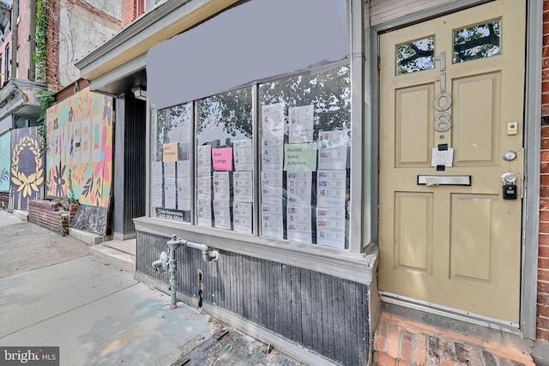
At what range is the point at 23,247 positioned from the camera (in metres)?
4.57

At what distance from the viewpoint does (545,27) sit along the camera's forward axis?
148 centimetres

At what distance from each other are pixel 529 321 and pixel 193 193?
2867 millimetres

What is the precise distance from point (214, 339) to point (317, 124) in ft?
6.59

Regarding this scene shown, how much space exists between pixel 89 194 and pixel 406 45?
6064 mm

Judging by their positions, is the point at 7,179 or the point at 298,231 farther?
the point at 7,179

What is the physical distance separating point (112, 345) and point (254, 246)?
4.62 feet

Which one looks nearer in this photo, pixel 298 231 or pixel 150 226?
pixel 298 231

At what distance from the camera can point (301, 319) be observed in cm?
188

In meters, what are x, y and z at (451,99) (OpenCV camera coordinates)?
(1.25, -0.59, 1.74)

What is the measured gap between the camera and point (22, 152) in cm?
791

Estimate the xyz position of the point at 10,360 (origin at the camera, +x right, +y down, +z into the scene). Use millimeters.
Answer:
(-2037, 1371, 1901)

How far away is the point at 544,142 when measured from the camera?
1483mm

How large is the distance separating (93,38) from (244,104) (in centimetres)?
1006

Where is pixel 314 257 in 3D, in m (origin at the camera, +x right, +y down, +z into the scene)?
(0.29, 0.55, 1.81)

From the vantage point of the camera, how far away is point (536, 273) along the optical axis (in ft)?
4.92

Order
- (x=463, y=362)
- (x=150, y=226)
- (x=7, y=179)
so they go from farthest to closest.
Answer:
(x=7, y=179), (x=150, y=226), (x=463, y=362)

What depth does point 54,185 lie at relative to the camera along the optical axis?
21.5 ft

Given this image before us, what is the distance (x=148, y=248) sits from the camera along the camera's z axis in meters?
3.11

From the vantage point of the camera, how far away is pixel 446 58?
1.77 metres

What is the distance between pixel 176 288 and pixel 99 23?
430 inches

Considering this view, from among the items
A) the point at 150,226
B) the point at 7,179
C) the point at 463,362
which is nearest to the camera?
the point at 463,362
